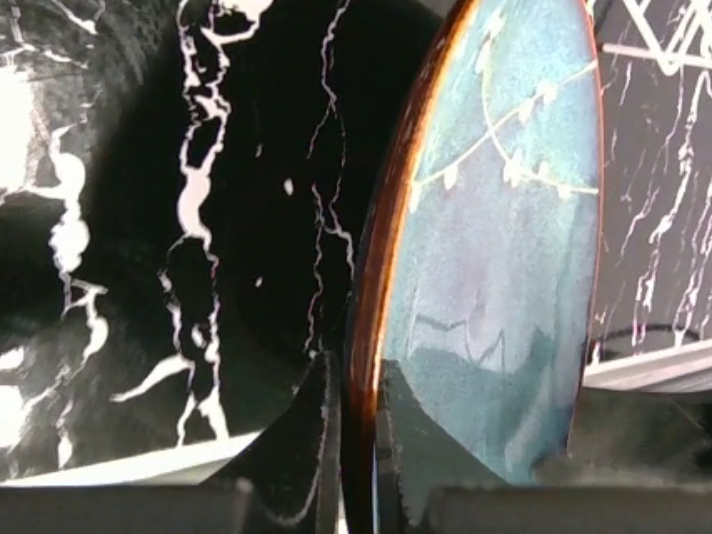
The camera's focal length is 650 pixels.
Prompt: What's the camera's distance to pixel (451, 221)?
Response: Around 18.8 centimetres.

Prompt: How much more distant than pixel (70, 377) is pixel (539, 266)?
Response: That's about 8.7 centimetres.

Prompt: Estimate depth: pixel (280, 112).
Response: That's 19.1 centimetres.

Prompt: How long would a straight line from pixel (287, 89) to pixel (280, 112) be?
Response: About 0.7 centimetres apart.

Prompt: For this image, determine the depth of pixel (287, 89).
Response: Its depth is about 19.1 centimetres.

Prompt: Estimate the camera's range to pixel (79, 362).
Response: Close to 17.0 centimetres.

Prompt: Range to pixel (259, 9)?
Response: Around 18.0 centimetres.

